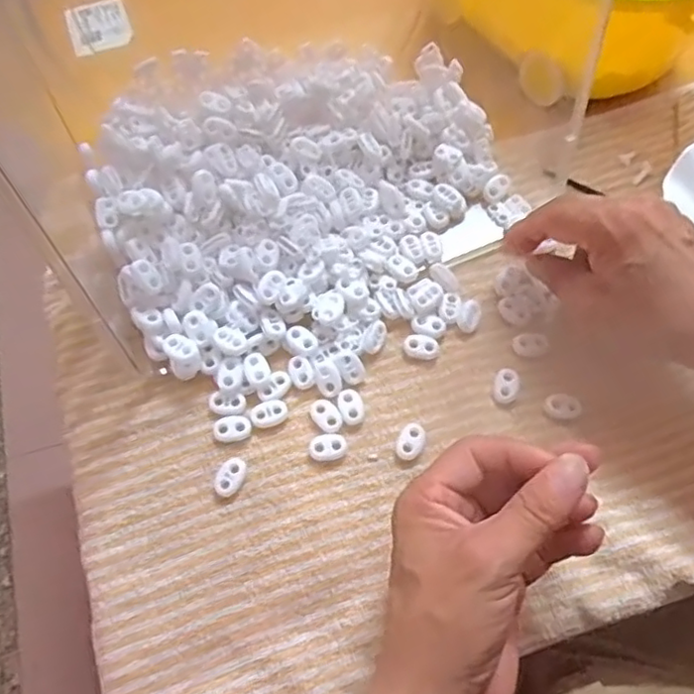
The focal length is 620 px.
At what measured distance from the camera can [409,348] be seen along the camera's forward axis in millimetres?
391

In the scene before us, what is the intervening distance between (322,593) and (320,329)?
15.5cm

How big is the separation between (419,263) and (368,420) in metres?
0.111

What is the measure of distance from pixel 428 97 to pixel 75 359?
301 millimetres

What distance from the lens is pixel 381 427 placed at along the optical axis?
375 millimetres

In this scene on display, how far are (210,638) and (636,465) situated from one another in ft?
0.862

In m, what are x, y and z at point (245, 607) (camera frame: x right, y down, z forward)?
(-0.055, 0.141, 0.335)

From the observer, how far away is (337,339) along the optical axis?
15.35 inches

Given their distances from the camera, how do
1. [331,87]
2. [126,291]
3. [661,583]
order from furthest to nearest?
[331,87] → [126,291] → [661,583]

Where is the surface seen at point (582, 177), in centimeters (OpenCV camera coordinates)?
(16.9, -12.1, 44.4)

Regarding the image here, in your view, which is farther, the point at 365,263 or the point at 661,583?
the point at 365,263

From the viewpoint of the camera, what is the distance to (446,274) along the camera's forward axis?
405 millimetres

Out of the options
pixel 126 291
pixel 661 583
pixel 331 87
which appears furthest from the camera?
pixel 331 87

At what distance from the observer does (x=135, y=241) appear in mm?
377

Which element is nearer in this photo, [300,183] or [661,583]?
[661,583]

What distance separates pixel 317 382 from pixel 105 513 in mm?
144

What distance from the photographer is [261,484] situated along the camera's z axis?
1.188 feet

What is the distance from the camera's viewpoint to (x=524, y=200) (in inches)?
16.88

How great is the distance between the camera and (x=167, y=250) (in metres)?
0.382

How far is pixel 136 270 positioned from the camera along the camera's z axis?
37.0cm

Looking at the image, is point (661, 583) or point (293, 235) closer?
point (661, 583)

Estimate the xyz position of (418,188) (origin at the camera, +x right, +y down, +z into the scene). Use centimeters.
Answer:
(5.1, -11.1, 43.7)

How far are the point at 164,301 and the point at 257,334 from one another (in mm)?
60
